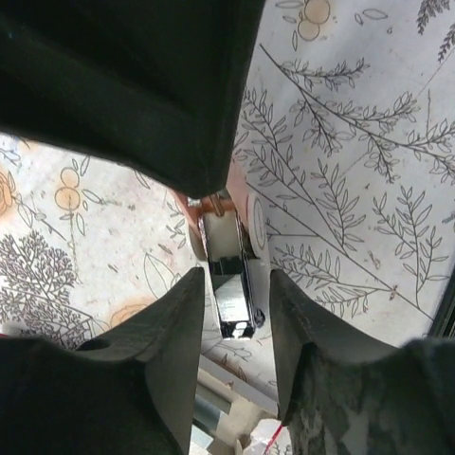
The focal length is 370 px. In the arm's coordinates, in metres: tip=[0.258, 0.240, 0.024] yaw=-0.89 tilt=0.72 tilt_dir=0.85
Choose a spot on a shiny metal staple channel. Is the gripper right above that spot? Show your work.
Shiny metal staple channel: at (237, 285)
Where the gripper would land: (236, 278)
Offset right in the picture ≈ 0.001 m
Offset up in the picture ≈ -0.002 m
Picture right, in the arm's axes = (cos(yaw), sin(yaw)) = (cos(-0.89), sin(-0.89)) = (0.629, -0.777)
Picture up, in the arm's axes = (-sin(yaw), cos(yaw)) = (0.777, 0.629)
Move = offset right · picture right + offset up · picture up = 0.001 · (0.629, -0.777) + (-0.002) · (0.777, 0.629) = (-0.001, -0.002) m
Goal = tip + move = (0.258, 0.240) + (-0.001, -0.002) = (0.257, 0.238) m
Length of the move = √((-0.001)² + (-0.002)²) = 0.002 m
Lined up (within 0.02 m)? 0.002 < 0.02, so yes
